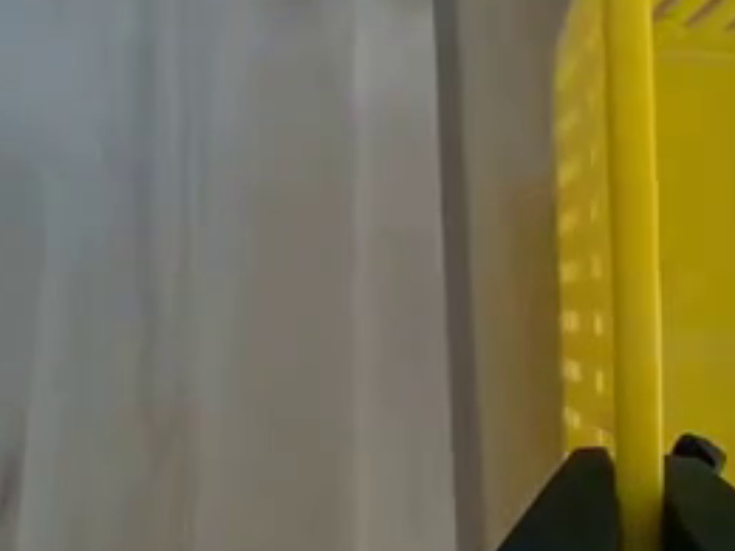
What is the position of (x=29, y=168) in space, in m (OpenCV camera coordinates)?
(-0.094, -0.030, 0.286)

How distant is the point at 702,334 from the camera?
175 mm

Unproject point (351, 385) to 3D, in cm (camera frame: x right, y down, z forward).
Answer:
(-0.4, 3.5, 29.2)

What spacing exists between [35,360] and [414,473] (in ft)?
0.370

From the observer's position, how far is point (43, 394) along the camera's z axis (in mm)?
267

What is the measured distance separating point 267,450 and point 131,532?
43 millimetres

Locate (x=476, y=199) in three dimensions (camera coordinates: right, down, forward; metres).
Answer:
(0.019, -0.013, 0.157)

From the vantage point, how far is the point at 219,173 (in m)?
0.302

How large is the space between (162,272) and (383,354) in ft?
0.232

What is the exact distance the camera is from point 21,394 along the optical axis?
10.44 inches

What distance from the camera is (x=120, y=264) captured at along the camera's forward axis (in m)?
0.284

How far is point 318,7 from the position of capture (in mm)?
333

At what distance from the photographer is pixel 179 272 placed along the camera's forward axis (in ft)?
0.946

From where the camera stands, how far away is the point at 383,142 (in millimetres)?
324

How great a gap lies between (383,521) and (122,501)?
74 mm

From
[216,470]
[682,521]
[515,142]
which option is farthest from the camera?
[216,470]

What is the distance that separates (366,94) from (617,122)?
0.240m

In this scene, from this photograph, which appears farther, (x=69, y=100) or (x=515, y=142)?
(x=69, y=100)

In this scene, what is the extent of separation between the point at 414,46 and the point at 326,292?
0.102m

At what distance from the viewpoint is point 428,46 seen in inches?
13.48

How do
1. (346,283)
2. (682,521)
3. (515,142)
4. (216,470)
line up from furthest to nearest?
1. (346,283)
2. (216,470)
3. (515,142)
4. (682,521)

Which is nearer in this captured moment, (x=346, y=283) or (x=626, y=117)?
(x=626, y=117)

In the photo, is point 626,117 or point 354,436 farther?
point 354,436
